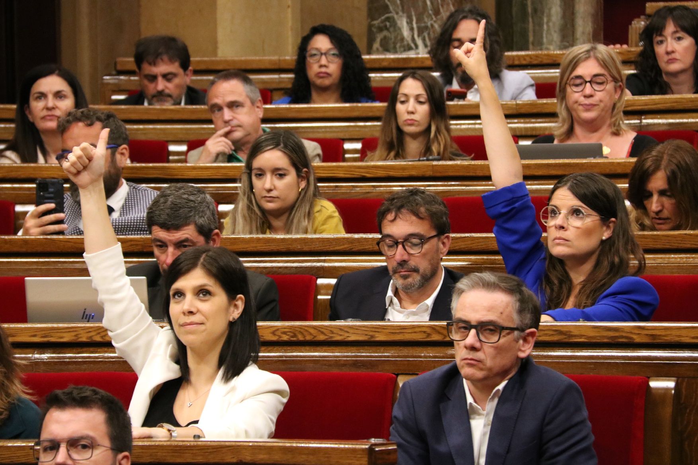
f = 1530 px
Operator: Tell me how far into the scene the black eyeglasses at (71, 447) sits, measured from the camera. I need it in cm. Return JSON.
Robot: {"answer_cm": 271.7}
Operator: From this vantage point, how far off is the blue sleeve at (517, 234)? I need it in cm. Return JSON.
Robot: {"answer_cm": 360.5}
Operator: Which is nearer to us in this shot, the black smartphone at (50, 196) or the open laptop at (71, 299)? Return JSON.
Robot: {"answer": "open laptop"}
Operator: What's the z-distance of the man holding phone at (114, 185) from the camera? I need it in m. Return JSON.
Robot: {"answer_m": 4.332}
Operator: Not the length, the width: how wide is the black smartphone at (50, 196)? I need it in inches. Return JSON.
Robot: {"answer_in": 2.9}
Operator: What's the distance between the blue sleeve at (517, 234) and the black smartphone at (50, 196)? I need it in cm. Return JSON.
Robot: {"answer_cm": 133.7}
